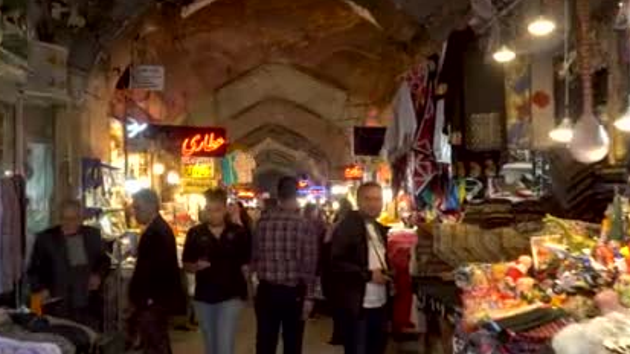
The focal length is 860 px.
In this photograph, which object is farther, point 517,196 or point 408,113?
point 408,113

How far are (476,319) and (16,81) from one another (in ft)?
15.7

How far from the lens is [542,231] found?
623 cm

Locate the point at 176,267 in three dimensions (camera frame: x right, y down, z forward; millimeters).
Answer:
(-1057, 692, 6532)

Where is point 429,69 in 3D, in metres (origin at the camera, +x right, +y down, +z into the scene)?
(1.29, -1.21, 9.71)

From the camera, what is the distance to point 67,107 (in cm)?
932

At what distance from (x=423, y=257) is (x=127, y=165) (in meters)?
6.06

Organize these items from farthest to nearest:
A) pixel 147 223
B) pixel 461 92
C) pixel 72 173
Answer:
1. pixel 72 173
2. pixel 461 92
3. pixel 147 223

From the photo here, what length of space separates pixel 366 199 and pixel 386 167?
882 centimetres

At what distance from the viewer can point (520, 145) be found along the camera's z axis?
7004 millimetres

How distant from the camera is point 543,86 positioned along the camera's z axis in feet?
21.3

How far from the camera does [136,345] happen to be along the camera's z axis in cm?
946

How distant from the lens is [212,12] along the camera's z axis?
15.3 meters

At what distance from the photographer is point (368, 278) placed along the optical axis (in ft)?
19.4

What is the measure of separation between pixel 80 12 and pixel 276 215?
173 inches

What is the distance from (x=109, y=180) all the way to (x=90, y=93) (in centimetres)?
133

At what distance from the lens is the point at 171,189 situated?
18285 mm

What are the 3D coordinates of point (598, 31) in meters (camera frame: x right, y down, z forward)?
(1.77, -0.91, 5.38)

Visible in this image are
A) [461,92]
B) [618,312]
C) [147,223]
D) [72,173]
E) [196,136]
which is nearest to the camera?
[618,312]

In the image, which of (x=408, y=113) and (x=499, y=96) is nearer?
(x=499, y=96)

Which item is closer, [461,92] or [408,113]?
[461,92]

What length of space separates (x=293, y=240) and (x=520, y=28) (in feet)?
7.75

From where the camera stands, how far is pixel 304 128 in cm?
2481
